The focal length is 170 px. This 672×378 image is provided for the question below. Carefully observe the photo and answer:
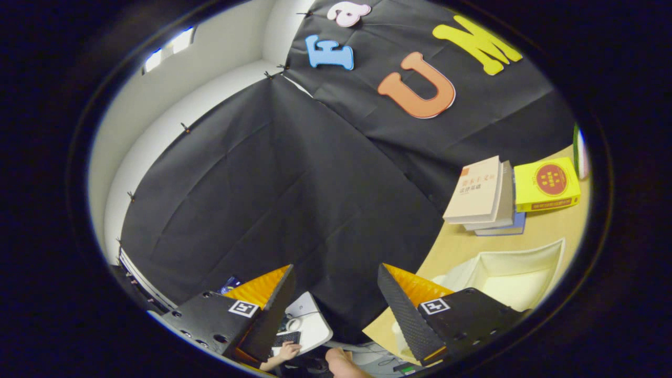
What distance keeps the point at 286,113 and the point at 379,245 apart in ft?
3.427

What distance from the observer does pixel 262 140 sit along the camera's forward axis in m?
0.810

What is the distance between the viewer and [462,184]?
1.596 ft

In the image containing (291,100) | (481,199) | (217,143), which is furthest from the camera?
(291,100)

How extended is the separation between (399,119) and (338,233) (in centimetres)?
74.5

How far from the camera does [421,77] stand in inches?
19.60

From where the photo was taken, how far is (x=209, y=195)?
645 mm

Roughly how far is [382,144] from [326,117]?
0.395 m

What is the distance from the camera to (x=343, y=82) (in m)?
0.802

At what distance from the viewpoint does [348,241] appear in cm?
85.1

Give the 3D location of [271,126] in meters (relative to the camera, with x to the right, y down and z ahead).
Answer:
(-0.399, -0.431, 0.848)

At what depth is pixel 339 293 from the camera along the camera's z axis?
0.780 meters

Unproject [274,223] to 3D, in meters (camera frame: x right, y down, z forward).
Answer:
(-0.319, 0.176, 0.760)

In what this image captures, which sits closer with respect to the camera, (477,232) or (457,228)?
(477,232)

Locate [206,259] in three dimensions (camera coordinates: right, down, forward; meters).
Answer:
(-0.676, 0.389, 0.572)

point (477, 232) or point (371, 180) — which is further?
point (371, 180)

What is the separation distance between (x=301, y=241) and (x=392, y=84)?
100.1cm

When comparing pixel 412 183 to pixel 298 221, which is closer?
pixel 298 221

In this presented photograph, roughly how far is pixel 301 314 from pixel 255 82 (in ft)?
5.851

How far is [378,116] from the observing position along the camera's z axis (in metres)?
0.826

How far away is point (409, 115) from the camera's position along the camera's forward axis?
691 millimetres

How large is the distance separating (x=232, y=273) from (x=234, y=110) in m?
1.053

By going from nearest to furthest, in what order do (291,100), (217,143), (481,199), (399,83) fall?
(481,199) → (399,83) → (217,143) → (291,100)
